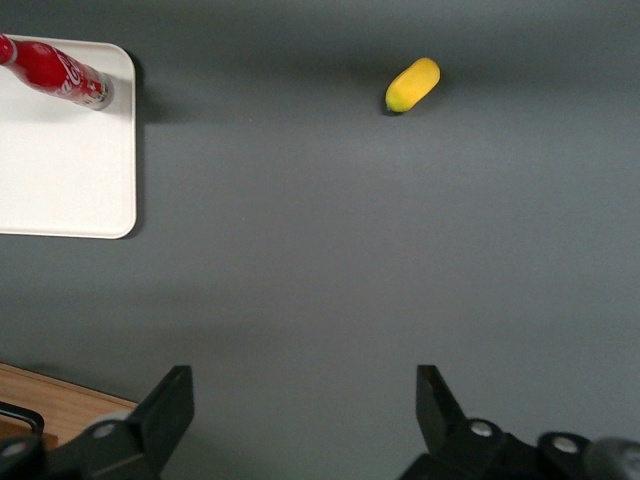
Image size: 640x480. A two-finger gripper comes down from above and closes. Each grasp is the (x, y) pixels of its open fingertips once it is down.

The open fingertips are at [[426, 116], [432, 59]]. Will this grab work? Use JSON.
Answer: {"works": false, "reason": "slips"}

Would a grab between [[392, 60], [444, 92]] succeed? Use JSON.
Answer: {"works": true}

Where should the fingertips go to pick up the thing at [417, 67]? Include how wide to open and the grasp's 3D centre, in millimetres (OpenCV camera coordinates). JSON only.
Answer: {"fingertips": [[394, 70], [423, 104]], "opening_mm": 62, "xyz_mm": [119, -214, 538]}

